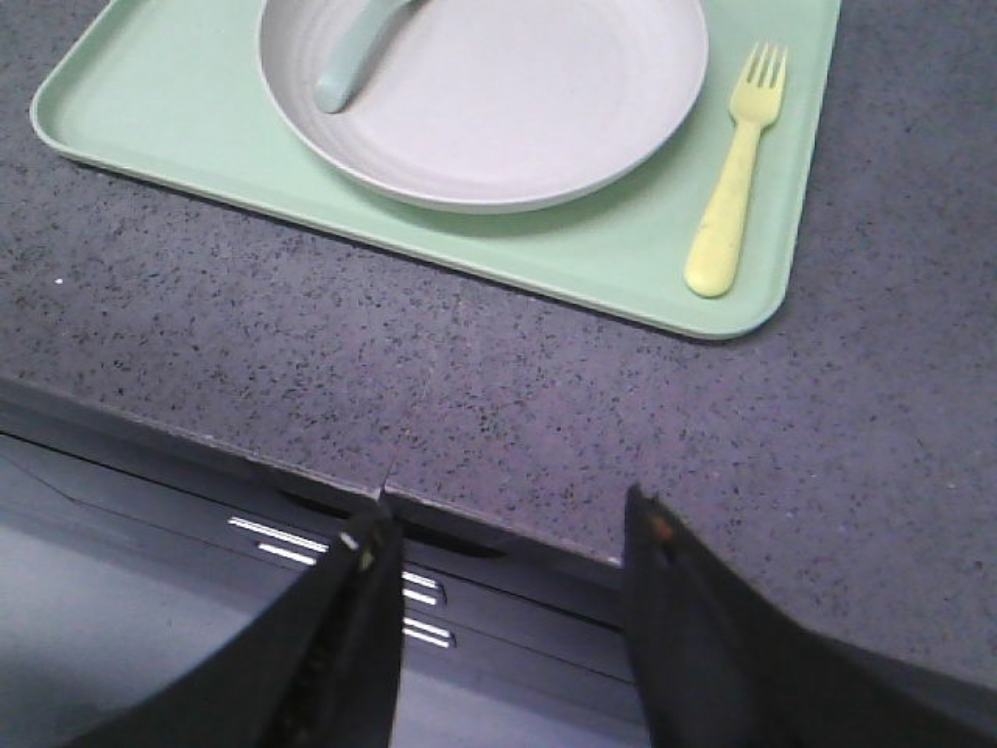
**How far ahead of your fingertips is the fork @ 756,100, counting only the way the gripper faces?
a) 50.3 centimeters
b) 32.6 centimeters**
b

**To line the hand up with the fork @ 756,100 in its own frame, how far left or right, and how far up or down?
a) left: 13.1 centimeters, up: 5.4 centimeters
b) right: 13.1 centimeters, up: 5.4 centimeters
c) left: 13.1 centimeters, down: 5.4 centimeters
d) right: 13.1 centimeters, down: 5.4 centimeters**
b

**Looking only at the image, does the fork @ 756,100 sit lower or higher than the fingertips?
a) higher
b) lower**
a

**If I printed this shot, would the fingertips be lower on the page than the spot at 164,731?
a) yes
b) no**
b

